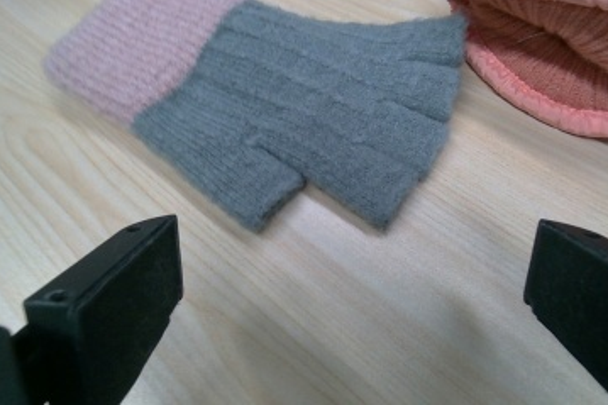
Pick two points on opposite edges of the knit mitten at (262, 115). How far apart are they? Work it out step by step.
Actual size ≈ 14.3 cm
Edge pixels: (91, 102), (445, 129)
Apparent size = √((445 − 91)² + (129 − 102)²) = 355 px
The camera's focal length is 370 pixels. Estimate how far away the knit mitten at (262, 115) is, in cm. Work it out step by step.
Distance from the camera = focal length × actual size / apparent size = 370 × 14.3 / 355 = 14.9 cm
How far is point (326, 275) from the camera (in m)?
0.12
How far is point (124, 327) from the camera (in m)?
0.07
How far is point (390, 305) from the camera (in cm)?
11.4
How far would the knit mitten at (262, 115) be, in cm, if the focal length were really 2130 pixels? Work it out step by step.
Distance from the camera = focal length × actual size / apparent size = 2130 × 14.3 / 355 = 85.8 cm
